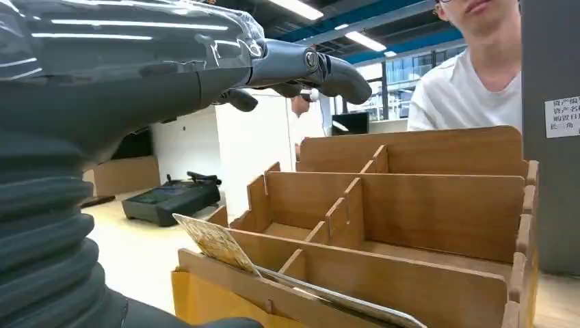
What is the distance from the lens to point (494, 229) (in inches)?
6.94

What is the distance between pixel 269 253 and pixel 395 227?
9.3cm

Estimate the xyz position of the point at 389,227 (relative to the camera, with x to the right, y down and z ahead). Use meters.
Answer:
(0.072, 0.045, 0.213)

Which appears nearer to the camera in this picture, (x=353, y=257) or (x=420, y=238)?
(x=353, y=257)

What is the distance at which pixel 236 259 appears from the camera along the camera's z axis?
6.25 inches

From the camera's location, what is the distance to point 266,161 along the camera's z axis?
26.49 inches

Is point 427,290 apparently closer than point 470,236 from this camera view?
Yes

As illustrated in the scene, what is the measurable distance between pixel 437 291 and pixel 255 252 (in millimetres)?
107

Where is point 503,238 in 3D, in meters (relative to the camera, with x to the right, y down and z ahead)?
(0.127, 0.043, 0.174)

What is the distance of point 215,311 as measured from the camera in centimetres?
18.1

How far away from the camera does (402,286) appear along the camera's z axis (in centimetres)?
13.1

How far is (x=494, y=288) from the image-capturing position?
0.355ft

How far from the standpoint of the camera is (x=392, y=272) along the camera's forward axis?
13.2 centimetres

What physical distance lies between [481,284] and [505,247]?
0.277ft

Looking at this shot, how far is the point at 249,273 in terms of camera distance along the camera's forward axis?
15.9cm

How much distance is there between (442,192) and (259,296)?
0.425 feet

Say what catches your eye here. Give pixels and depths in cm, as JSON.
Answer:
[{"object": "wooden divider box", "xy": [410, 204], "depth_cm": 20.2}]
